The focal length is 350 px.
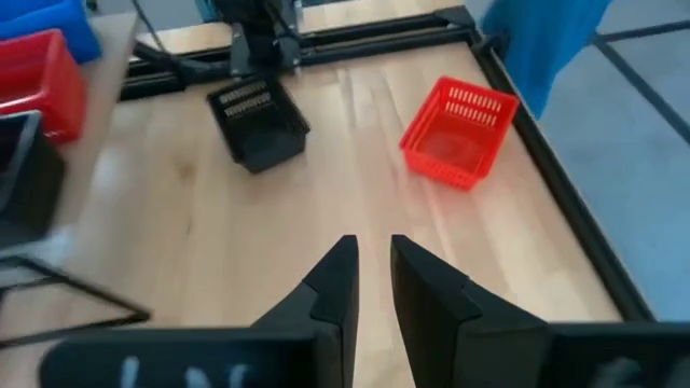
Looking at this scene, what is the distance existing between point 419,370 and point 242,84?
0.54 metres

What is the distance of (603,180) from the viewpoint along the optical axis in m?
1.34

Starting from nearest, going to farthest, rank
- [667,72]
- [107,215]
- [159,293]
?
[159,293]
[107,215]
[667,72]

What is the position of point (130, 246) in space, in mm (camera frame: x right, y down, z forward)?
(-283, 72, 456)

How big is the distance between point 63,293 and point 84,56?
0.974 ft

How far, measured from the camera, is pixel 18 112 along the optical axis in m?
0.32

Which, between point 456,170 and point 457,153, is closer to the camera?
point 456,170

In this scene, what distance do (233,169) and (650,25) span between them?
7.602ft

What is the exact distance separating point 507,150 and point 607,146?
126.4 centimetres

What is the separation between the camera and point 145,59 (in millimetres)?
585

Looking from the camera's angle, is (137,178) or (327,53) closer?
(137,178)

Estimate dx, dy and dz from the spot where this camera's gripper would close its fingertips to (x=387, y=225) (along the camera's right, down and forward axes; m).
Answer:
(0.042, 0.025, 0.336)

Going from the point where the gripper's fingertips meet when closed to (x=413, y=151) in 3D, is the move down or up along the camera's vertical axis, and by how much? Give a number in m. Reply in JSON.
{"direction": "up", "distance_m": 0.070}

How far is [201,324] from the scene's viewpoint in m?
0.39

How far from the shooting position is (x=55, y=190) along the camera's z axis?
0.32 metres

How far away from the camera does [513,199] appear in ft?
1.48

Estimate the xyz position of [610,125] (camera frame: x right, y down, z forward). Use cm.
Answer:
(112.9, -28.2, 147.4)

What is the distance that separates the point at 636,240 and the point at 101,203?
1.55 metres

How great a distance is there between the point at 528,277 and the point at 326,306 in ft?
1.32

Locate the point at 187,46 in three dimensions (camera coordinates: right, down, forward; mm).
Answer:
(-310, -282, 677)

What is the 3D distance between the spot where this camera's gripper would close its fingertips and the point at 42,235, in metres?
0.33

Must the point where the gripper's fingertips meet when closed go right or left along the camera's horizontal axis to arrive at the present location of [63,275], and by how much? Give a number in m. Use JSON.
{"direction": "left", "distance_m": 0.253}

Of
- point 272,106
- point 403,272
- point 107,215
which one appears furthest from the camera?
point 272,106

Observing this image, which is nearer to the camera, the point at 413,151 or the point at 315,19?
the point at 413,151

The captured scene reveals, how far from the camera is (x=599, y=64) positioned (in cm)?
167.5

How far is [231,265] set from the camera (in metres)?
0.43

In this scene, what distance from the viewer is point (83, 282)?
12.49 inches
